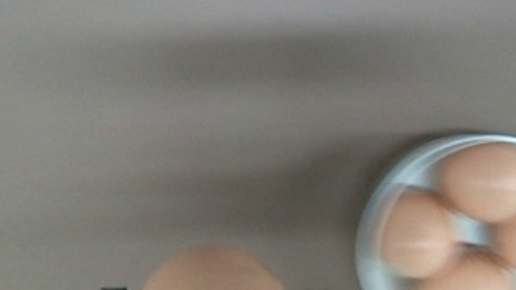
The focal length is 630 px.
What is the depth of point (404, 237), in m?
0.305
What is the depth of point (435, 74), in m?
0.340
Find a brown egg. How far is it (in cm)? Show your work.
Position in the image: (487, 180)
Opposite edges: (477, 146), (501, 218)
Span in pixels = √((501 − 477)² + (218 − 146)²) = 76 px
True span ≈ 3.8 cm
Distance from the camera = focal length × true span ÷ span in pixels = 630 × 3.8 ÷ 76 = 31.5 cm
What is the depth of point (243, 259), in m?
0.154
